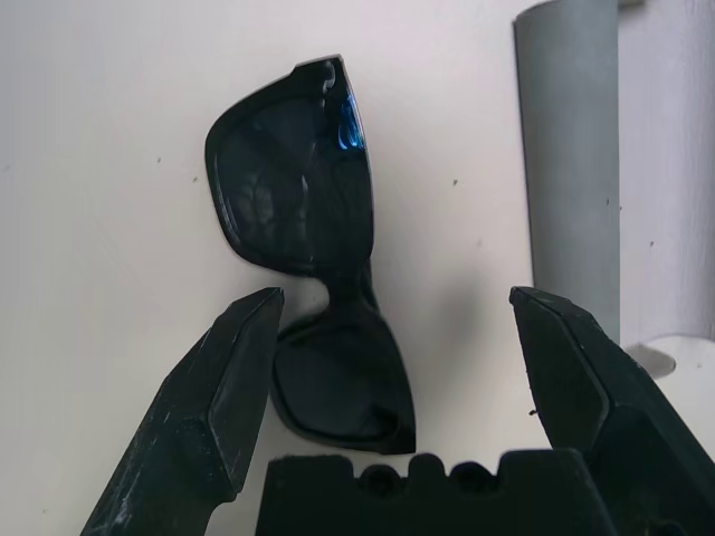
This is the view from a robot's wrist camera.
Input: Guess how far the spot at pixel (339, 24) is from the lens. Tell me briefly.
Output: Seen from the camera, the spot at pixel (339, 24) lies at a depth of 5.8 inches.
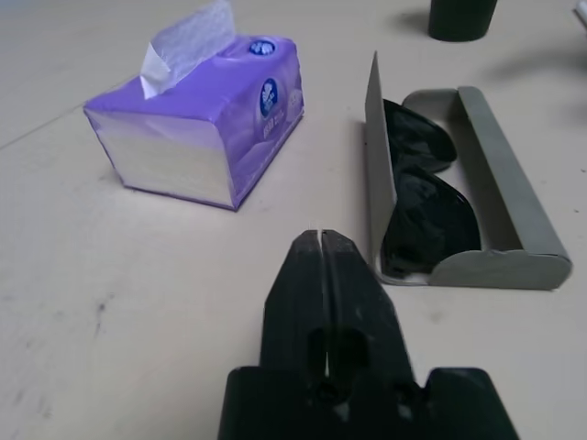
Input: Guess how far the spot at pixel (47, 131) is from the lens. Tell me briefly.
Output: Seen from the camera, the spot at pixel (47, 131) lies at a depth of 13.4 inches.
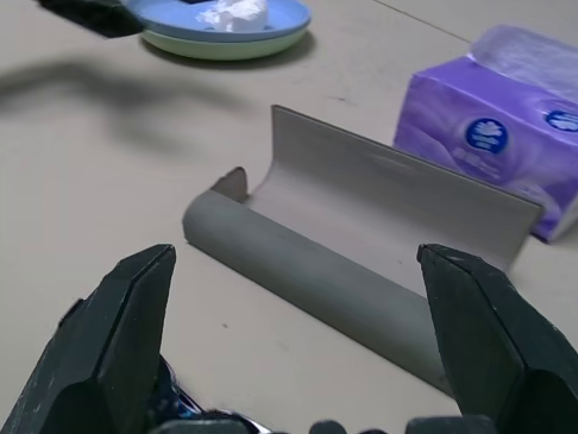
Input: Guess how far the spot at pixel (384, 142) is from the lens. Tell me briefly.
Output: Seen from the camera, the spot at pixel (384, 142) lies at a depth of 14.4 inches.
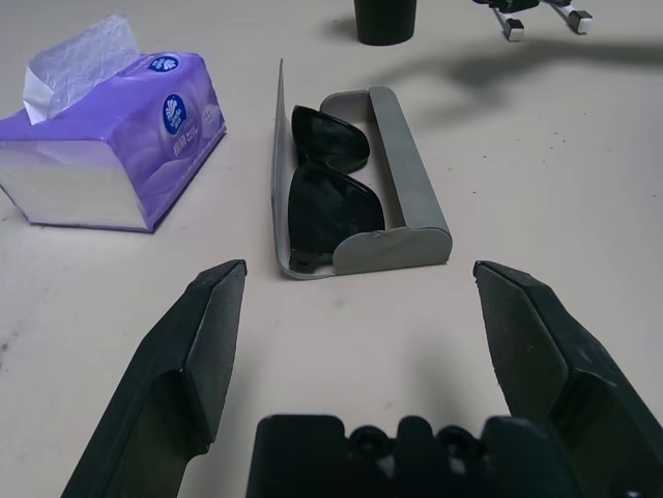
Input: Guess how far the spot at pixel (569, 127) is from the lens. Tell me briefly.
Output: Seen from the camera, the spot at pixel (569, 127) lies at a depth of 11.2 inches.
